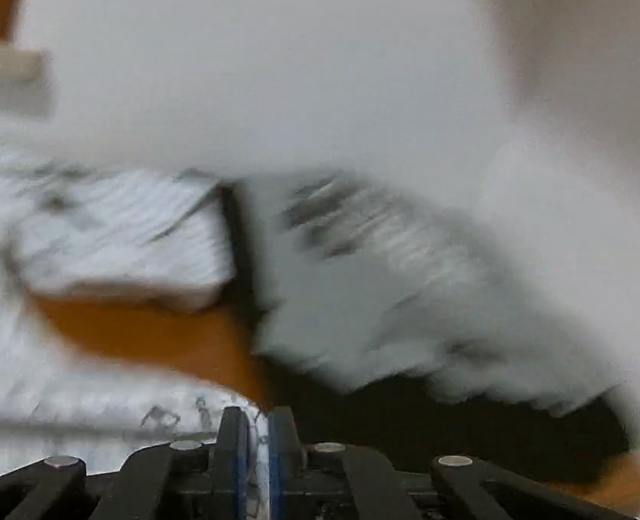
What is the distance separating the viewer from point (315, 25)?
1.938ft

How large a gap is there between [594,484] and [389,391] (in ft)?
0.614

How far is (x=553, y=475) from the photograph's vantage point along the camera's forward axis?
0.358 meters

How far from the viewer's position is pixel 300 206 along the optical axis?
1.837ft

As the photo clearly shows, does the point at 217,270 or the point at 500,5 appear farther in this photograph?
the point at 500,5

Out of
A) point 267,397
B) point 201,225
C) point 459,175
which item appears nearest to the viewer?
point 267,397

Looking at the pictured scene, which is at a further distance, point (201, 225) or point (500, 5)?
point (500, 5)

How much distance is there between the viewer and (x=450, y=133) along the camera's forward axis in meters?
0.693

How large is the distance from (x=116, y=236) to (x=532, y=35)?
55.5cm

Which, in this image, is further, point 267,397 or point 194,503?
point 267,397

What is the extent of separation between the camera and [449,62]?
65.0cm

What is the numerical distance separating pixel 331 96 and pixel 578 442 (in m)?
0.440

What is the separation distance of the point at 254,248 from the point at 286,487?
410 millimetres

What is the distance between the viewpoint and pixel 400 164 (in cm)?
69.6

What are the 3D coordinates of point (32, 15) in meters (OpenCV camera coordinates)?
(-0.287, -0.255, 0.500)

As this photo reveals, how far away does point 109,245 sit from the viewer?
391 mm

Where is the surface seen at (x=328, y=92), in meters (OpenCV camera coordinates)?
(0.012, -0.187, 0.631)

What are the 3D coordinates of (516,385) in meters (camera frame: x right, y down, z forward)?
(0.153, 0.095, 0.421)

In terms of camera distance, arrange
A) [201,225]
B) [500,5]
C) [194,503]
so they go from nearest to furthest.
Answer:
[194,503], [201,225], [500,5]

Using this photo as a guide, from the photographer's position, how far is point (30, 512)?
2.59 inches

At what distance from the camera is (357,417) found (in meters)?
0.337

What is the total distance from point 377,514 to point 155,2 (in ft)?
1.885

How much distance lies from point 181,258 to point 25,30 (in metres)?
0.312
